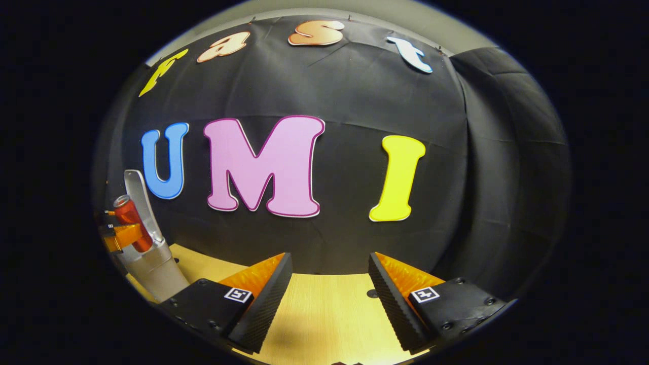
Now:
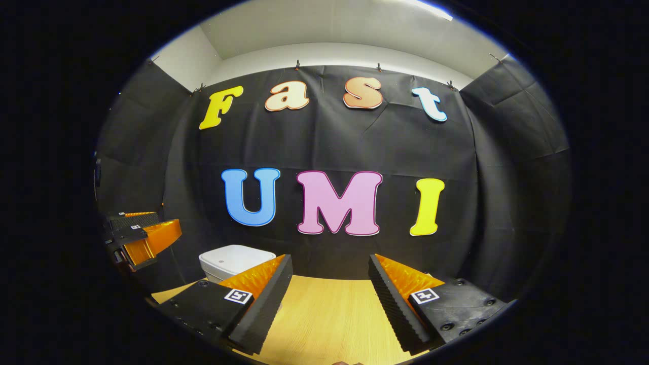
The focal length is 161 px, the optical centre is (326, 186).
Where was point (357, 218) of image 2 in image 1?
[283, 189]
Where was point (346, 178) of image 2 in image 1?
[268, 126]
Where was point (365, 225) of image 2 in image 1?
[297, 201]
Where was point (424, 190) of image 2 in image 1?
[393, 153]
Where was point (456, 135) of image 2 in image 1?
[443, 91]
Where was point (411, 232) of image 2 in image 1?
[372, 216]
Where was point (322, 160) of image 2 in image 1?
[238, 103]
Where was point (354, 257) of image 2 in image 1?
[288, 247]
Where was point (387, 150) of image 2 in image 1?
[338, 91]
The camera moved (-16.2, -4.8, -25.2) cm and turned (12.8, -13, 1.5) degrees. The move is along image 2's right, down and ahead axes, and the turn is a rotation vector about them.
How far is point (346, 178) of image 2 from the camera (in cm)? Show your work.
Same point in image 1: (268, 126)
Lens distortion: too large to triangulate
Depth by eye ≈ 75.1 cm
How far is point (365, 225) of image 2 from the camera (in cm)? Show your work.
Same point in image 1: (297, 201)
Lens distortion: too large to triangulate
Depth by eye ≈ 73.0 cm
